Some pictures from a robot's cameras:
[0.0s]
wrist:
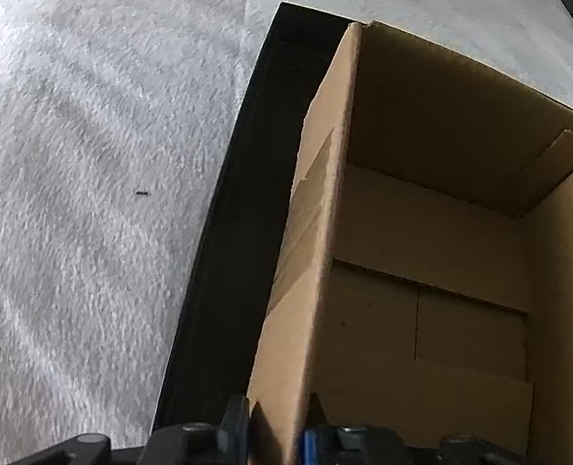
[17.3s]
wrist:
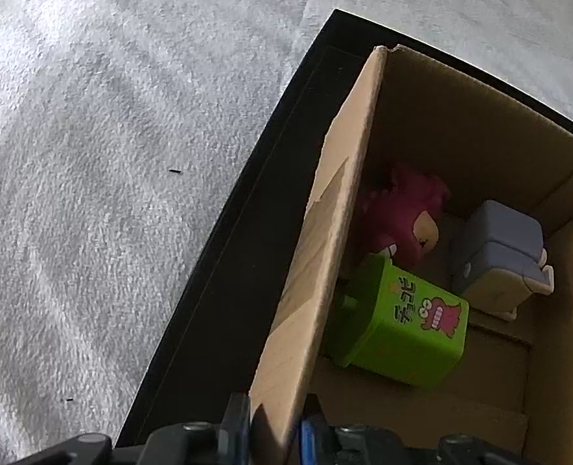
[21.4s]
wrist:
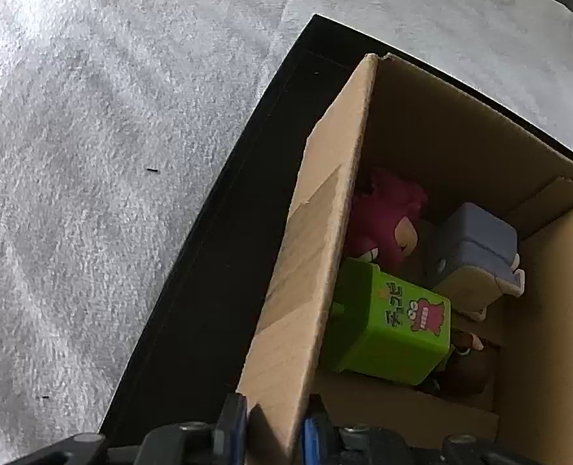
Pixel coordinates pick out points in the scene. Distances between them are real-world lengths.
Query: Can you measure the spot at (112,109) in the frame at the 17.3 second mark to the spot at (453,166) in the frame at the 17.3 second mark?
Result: About 197 millimeters.
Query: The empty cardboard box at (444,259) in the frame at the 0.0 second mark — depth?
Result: About 211 millimeters.
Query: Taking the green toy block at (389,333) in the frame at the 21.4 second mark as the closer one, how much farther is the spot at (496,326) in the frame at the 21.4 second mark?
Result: About 50 millimeters.
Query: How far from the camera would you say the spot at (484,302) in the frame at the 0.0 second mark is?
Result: About 207 millimeters.
